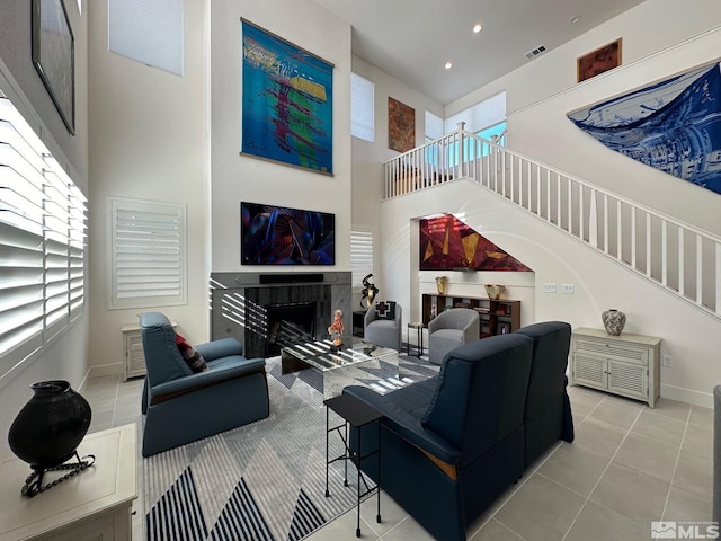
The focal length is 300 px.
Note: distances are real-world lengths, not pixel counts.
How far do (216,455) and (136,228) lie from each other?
10.7ft

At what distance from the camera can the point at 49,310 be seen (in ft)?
6.23

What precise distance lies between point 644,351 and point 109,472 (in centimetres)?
438

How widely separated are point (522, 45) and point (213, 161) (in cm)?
605

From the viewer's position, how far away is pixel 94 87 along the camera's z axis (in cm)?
374

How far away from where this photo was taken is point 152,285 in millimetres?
4105

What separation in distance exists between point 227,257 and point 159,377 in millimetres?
2199

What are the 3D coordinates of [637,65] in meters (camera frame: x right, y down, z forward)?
(4.14, -3.06, 4.43)

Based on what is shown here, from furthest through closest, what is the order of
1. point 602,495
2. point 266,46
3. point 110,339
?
point 266,46
point 110,339
point 602,495

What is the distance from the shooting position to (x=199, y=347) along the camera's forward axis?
127 inches

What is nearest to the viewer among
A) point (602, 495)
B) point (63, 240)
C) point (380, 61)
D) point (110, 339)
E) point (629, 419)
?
point (602, 495)

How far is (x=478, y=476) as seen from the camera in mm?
1613

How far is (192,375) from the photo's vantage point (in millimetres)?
2377

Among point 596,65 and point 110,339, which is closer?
point 110,339

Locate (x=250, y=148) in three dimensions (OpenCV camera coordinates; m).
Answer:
(-1.64, -1.82, 4.41)

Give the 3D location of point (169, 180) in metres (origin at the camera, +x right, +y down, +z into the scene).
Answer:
(-2.73, -1.28, 4.23)

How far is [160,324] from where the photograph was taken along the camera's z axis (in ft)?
7.45

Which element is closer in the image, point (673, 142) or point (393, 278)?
point (673, 142)

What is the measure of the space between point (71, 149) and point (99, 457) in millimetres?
2901

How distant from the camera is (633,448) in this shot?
2.38m

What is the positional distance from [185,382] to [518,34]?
7384 mm

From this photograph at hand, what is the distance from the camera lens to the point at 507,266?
5137 mm

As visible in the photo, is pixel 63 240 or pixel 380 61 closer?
pixel 63 240
